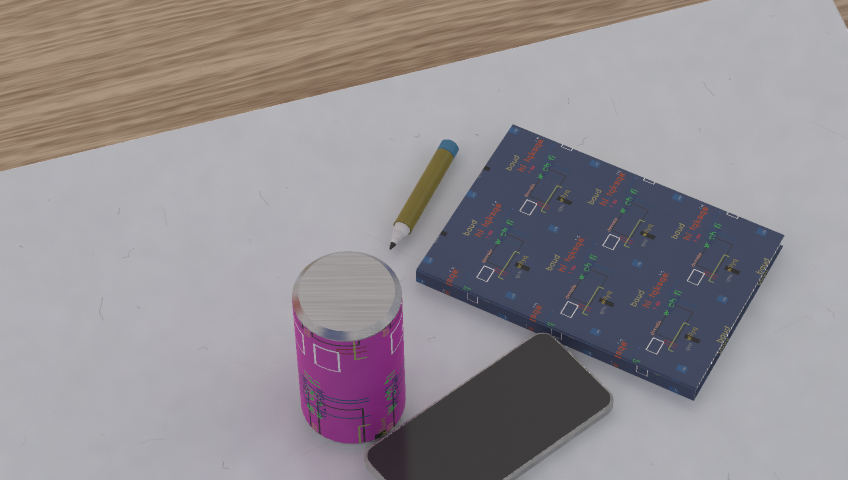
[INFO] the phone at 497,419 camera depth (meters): 1.9
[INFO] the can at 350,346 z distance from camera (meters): 1.8
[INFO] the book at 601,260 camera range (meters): 1.9
